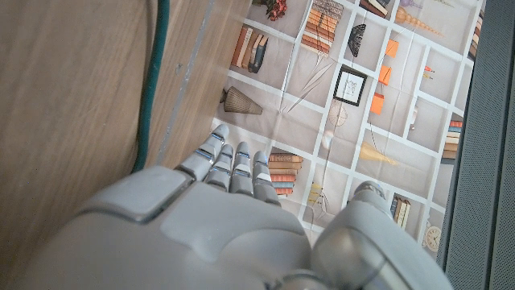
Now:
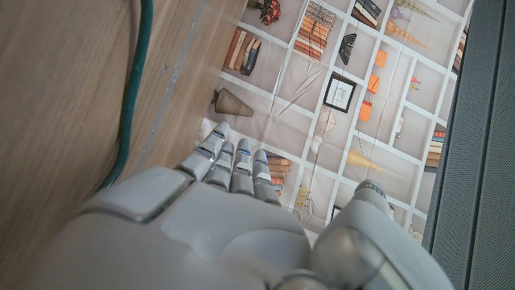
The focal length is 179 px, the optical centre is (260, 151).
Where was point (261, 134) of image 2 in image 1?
[271, 131]
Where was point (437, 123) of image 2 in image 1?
[453, 113]
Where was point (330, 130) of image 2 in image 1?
[341, 125]
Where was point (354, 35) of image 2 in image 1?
[363, 25]
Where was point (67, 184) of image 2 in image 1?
[91, 185]
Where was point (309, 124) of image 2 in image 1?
[319, 119]
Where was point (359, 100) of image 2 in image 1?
[370, 92]
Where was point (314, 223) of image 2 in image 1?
[327, 220]
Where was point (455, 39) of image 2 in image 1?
[470, 24]
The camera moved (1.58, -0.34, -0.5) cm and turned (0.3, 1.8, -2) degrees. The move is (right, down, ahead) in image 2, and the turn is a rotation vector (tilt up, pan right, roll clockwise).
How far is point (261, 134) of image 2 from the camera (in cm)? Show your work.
Match in image 1: (271, 131)
Lens distortion: small
Corrected for the turn = (271, 131) rotated by (-0.3, -1.8, 2) degrees = (266, 132)
Shift in x = 266 - 261 = 5 px, too small to triangulate
Depth ~ 57.4 cm
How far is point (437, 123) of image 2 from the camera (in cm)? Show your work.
Match in image 1: (453, 113)
Lens distortion: small
Corrected for the turn = (453, 113) rotated by (-0.3, -1.8, 2) degrees = (442, 122)
Shift in x = 442 - 437 = 5 px, too small to triangulate
Depth ~ 67.6 cm
